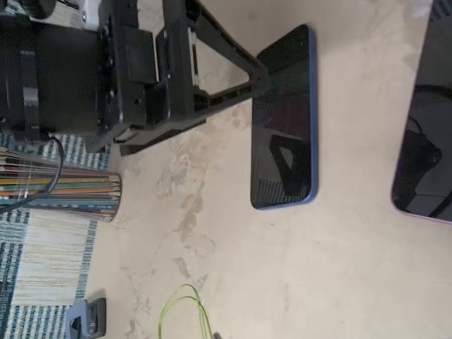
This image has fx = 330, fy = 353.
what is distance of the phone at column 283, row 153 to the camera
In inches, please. 11 in
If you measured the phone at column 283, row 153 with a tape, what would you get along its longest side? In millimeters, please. 151 mm
